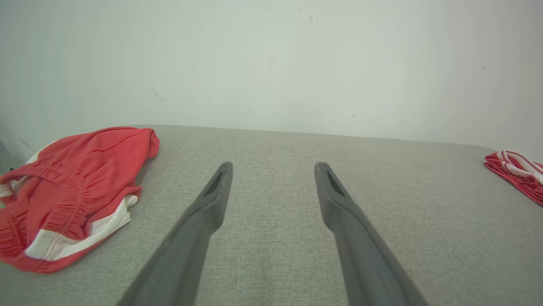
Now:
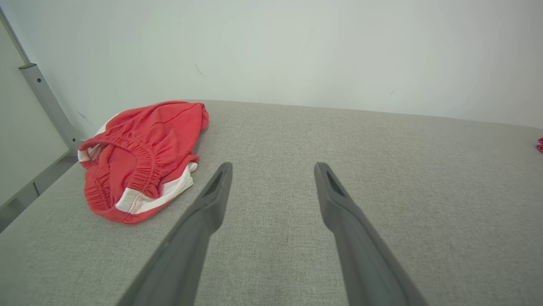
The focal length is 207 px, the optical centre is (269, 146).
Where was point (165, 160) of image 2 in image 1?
[95, 194]
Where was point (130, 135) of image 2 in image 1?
[60, 165]
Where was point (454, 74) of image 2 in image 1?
[405, 100]
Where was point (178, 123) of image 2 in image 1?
[121, 151]
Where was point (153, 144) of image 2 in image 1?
[85, 176]
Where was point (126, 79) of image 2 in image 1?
[77, 103]
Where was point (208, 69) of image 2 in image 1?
[168, 93]
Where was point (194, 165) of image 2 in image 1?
[134, 198]
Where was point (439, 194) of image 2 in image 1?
[396, 217]
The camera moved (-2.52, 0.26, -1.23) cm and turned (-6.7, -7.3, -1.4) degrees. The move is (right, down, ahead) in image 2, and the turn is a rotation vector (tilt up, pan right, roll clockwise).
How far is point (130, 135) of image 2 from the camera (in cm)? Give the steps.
Same point in image 1: (60, 165)
Lens distortion: too large to triangulate
Depth by eye ≈ 26.8 cm
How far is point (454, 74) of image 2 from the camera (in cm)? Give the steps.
Same point in image 1: (405, 100)
Lens distortion: too large to triangulate
Depth by eye ≈ 53.9 cm
